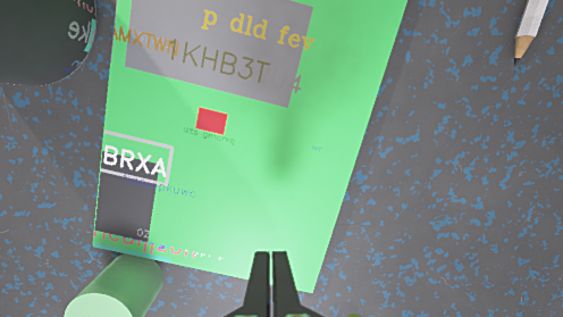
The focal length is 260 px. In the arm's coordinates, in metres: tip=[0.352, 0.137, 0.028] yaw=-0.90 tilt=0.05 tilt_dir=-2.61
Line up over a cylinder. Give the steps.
Cylinder: pixel (114, 303)
Where the gripper would land: (270, 226)
Gap right in the picture: about -0.077 m
Gap up in the picture: about -0.026 m
Picture right, in the arm's axes = (cos(yaw), sin(yaw)) = (cos(-0.90), sin(-0.90)) = (0.622, -0.783)
Picture up, in the arm's axes = (-sin(yaw), cos(yaw)) = (0.783, 0.622)
Move = gap right * picture right + gap up * picture up = -0.077 * (0.622, -0.783) + (-0.026) * (0.783, 0.622) = (-0.068, 0.044) m
Target = tip + move = (0.352, 0.137) + (-0.068, 0.044) = (0.284, 0.181) m
Distance to move = sqrt((-0.068)^2 + 0.044^2) = 0.081 m
Already lined up (within 0.02 m)? 0.081 >= 0.02, so no
